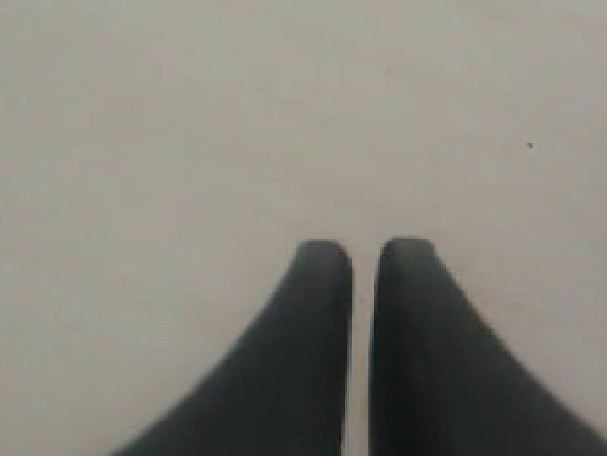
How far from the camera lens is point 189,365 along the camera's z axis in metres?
0.350

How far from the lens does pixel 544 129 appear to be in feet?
1.632

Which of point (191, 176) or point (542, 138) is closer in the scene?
point (191, 176)

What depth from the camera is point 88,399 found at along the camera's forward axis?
1.093 ft

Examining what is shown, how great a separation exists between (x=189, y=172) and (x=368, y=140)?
8.9 cm

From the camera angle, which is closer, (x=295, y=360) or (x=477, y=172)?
(x=295, y=360)

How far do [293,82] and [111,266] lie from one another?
0.152m

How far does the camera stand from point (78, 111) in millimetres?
437

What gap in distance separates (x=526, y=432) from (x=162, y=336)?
0.288 m

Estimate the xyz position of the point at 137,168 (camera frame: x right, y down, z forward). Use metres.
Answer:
(-0.067, -0.025, 0.418)

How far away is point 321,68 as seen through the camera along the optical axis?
19.69 inches

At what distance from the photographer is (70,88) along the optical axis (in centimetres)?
44.8

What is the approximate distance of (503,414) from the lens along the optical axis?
0.080 metres

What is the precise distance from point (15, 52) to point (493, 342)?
0.408m

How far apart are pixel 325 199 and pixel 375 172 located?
3.3 cm

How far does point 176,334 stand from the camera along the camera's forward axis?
1.177ft

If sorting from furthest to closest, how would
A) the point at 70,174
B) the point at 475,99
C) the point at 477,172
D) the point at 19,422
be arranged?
1. the point at 475,99
2. the point at 477,172
3. the point at 70,174
4. the point at 19,422

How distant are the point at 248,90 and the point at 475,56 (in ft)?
0.460

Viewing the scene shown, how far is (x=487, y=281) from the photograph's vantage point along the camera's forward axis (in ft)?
1.336

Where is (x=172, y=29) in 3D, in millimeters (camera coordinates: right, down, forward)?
(-66, -99, 500)

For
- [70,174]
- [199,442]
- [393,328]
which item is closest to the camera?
[199,442]

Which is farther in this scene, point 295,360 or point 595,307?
point 595,307

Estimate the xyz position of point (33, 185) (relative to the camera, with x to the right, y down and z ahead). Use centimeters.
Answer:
(-10.4, -1.7, 39.9)
